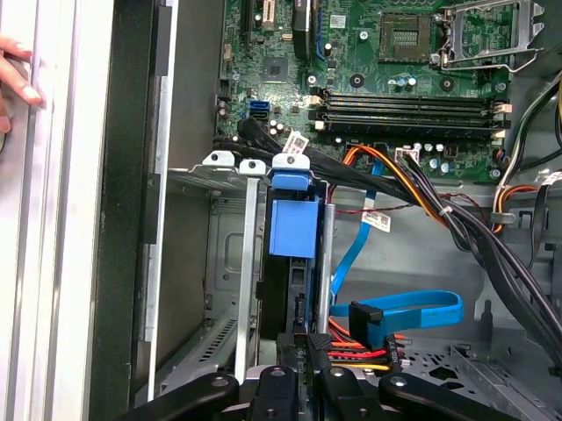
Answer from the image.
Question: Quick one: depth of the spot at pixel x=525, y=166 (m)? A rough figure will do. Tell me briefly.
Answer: Around 0.29m.

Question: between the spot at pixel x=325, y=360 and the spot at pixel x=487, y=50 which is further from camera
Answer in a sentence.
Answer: The spot at pixel x=487, y=50, it's more distant.

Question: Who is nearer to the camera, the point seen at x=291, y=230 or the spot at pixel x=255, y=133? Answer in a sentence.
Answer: It's the point seen at x=291, y=230.

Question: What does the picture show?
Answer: It shows the inside of an open computer case, with a black gripper reaching in from the bottom edge.

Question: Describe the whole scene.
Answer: An open metal computer case holds a green circuit board at the top, with bundles of black, orange and yellow wires and flat blue cables below it. A black gripper comes in from the bottom edge near a blue plastic part in the middle. Some fingers are visible at the left edge, beside a pale panel.

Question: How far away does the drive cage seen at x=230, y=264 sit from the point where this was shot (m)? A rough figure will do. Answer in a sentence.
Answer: The camera is 0.32m from the drive cage seen at x=230, y=264.

